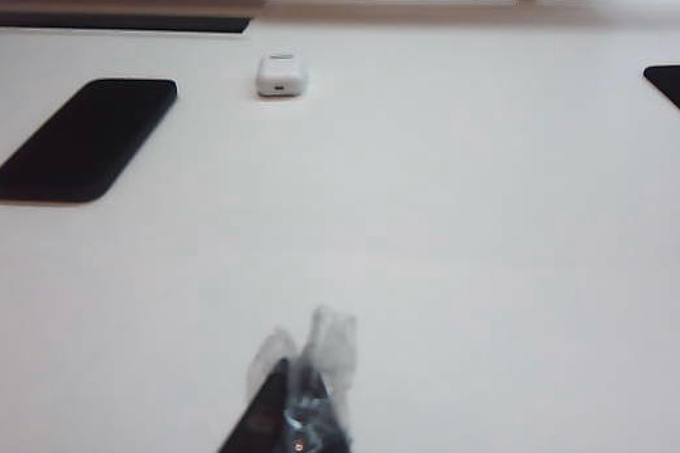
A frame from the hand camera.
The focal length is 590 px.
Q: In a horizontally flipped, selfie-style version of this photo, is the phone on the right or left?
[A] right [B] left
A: [A] right
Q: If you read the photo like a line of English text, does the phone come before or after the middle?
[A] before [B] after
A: [A] before
